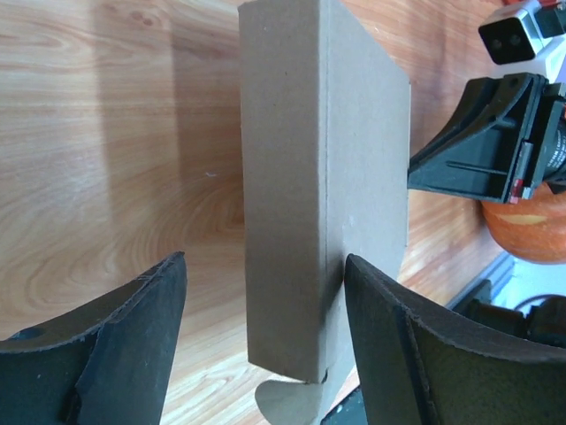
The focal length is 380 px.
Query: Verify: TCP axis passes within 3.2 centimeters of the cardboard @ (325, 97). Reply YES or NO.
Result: NO.
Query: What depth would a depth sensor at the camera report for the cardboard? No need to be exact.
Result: 12 centimeters.
